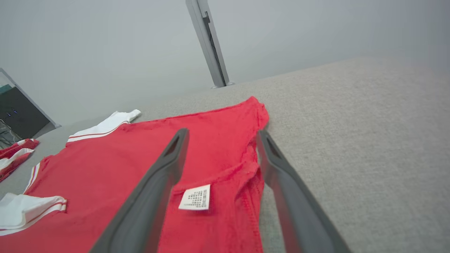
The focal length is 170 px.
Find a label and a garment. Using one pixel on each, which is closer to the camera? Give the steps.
Label: pixel (195, 197), depth ≈ 15.5 cm
Garment: pixel (116, 165), depth ≈ 25.6 cm
Depths: 15.5 < 25.6
Closer to the camera: label
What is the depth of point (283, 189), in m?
0.070
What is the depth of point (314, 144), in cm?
19.2
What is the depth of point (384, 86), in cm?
24.2
